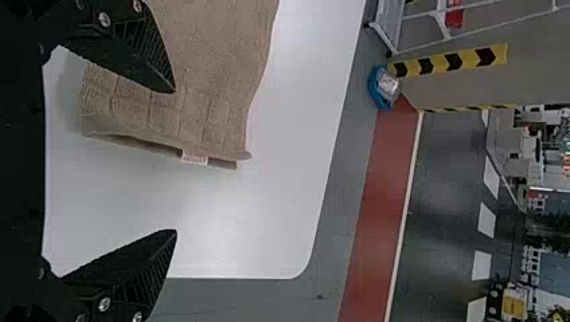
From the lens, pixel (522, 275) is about 1127 cm away.
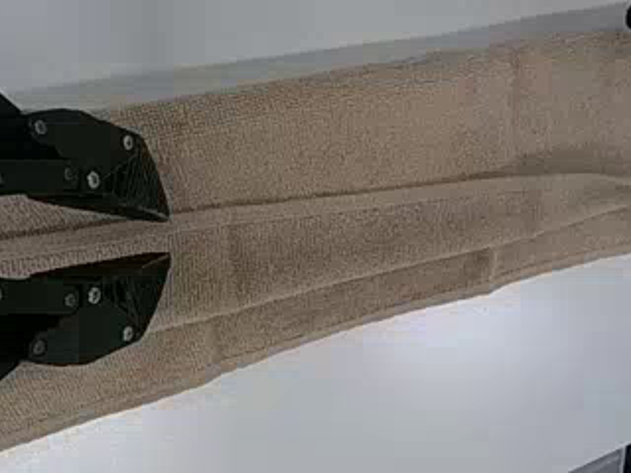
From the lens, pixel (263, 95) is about 21 cm away.
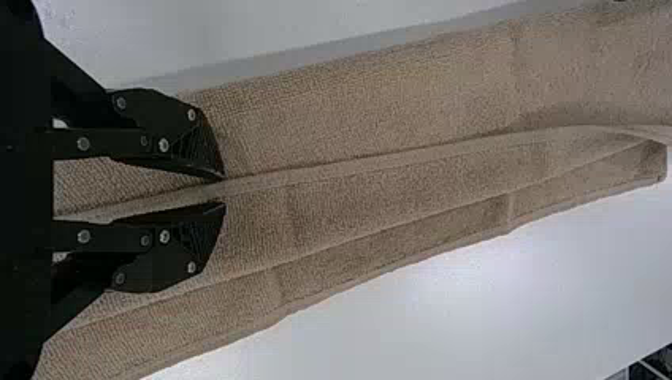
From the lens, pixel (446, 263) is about 28 cm away.
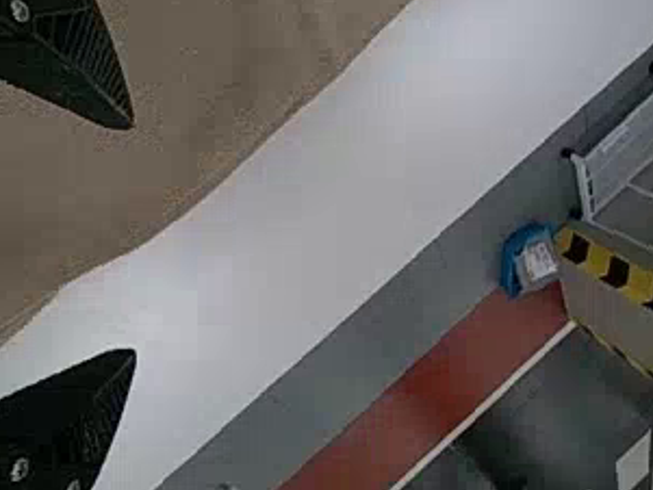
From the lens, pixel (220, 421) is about 42 cm away.
